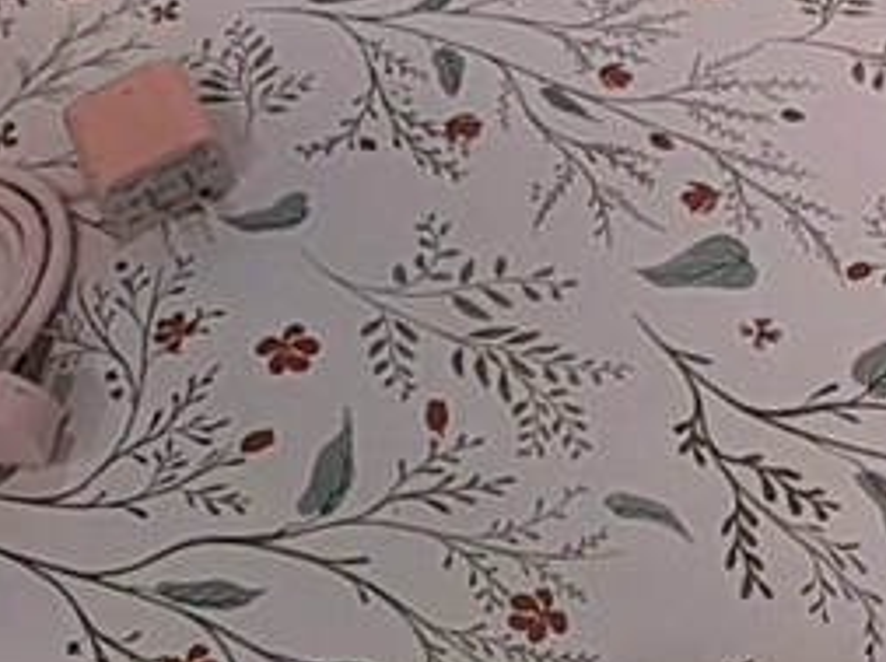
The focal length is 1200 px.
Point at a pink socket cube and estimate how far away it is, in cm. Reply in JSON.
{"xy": [152, 159], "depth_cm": 34.2}
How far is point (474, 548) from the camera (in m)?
0.303
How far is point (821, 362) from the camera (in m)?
0.316
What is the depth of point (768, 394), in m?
0.313
